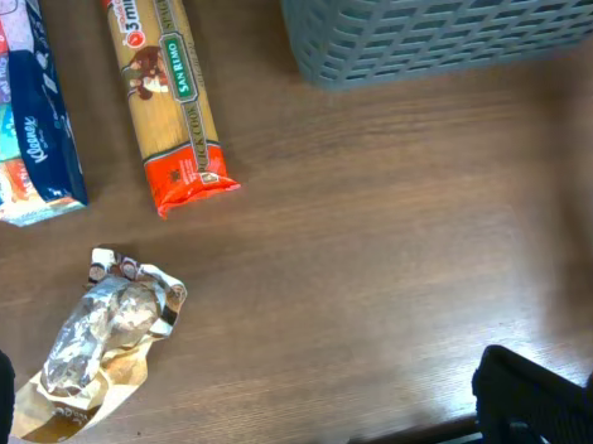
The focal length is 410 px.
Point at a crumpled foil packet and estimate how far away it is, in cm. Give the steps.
Pixel: (105, 341)
Edges: (57, 336), (144, 382)
Size in the image = √((144 - 57)² + (382 - 336)²) = 98 px
Real size ≈ 9.1 cm
Depth = focal length × real size / size in the image = 410 × 9.1 / 98 = 38.1 cm
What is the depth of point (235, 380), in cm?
41.9
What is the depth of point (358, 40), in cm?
34.1
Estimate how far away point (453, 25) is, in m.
0.344
